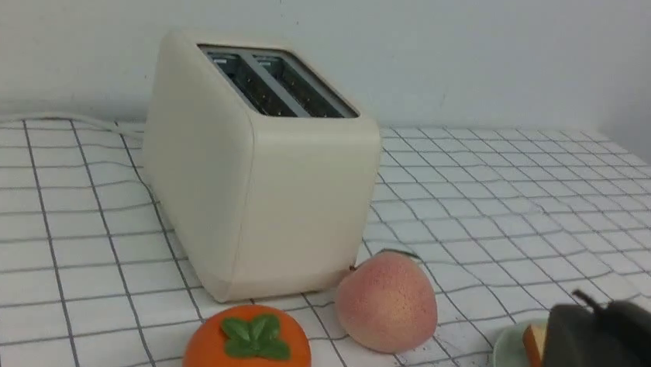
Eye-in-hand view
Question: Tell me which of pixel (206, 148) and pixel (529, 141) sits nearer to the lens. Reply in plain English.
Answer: Checking pixel (206, 148) against pixel (529, 141), the one with less depth is pixel (206, 148).

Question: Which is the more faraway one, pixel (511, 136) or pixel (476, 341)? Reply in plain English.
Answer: Comparing pixel (476, 341) and pixel (511, 136), the more distant object is pixel (511, 136).

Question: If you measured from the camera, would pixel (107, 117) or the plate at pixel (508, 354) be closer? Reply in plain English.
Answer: Comparing pixel (107, 117) with the plate at pixel (508, 354), the nearer to the camera is the plate at pixel (508, 354).

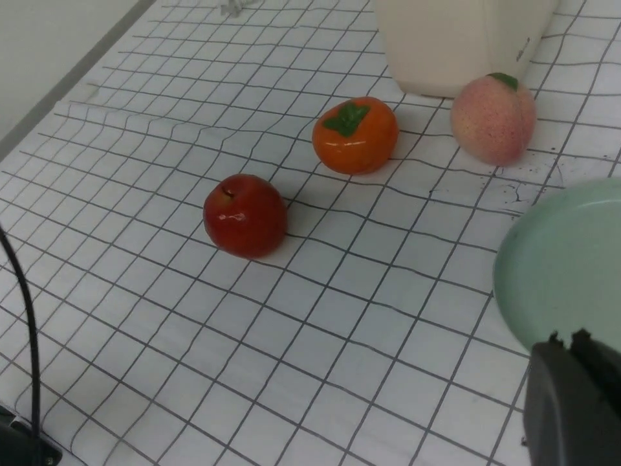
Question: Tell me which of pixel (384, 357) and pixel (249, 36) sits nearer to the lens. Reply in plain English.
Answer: Checking pixel (384, 357) against pixel (249, 36), the one with less depth is pixel (384, 357).

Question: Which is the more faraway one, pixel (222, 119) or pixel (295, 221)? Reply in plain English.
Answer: Comparing pixel (295, 221) and pixel (222, 119), the more distant object is pixel (222, 119).

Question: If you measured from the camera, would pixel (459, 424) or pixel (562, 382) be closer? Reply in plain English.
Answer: Comparing pixel (459, 424) with pixel (562, 382), the nearer to the camera is pixel (562, 382).

